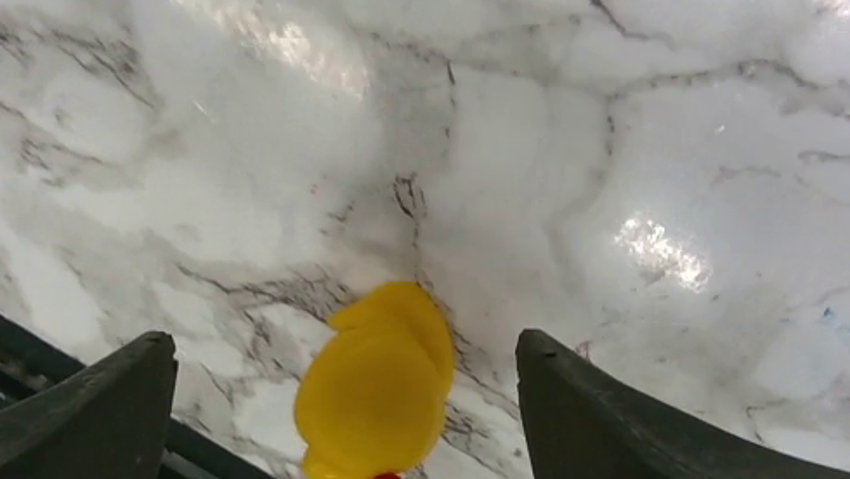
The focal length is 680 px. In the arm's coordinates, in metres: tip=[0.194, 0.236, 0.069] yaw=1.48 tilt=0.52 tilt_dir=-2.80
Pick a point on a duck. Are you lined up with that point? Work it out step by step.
Duck: pixel (375, 389)
Going straight down, the gripper lands at: (395, 249)
Offset right in the image ≈ 0.004 m
Offset up in the image ≈ -0.021 m
Image right, in the arm's axes = (cos(yaw), sin(yaw)) = (cos(1.48), sin(1.48)) = (0.091, 0.996)
Image up, in the arm's axes = (-sin(yaw), cos(yaw)) = (-0.996, 0.091)
Move = offset right × image right + offset up × image up = 0.004 × (0.091, 0.996) + (-0.021) × (-0.996, 0.091) = (0.021, 0.002) m
New position = tip + move = (0.194, 0.236) + (0.021, 0.002) = (0.215, 0.238) m
Distance to move = √(0.021² + 0.002²) = 0.021 m
Lined up (within 0.02 m)? 0.021 ≥ 0.02, so no
